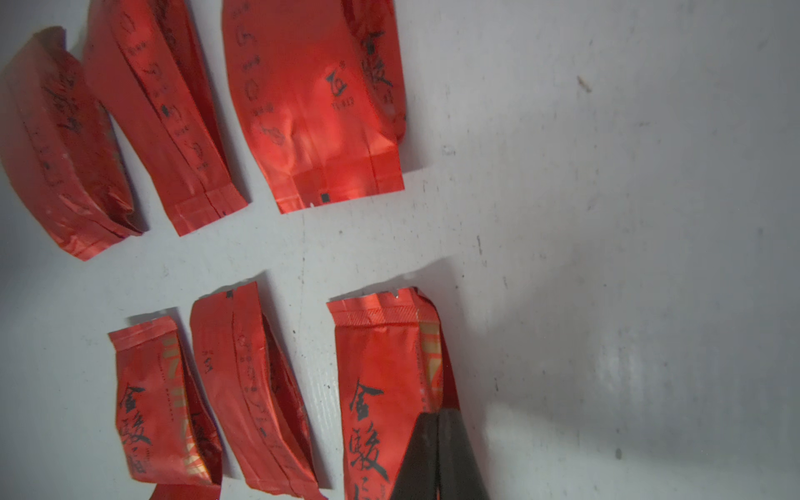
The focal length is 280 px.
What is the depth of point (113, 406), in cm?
20.1
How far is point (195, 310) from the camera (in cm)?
14.5
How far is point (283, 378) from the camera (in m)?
0.135
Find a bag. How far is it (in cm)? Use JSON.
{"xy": [312, 54], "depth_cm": 8.5}
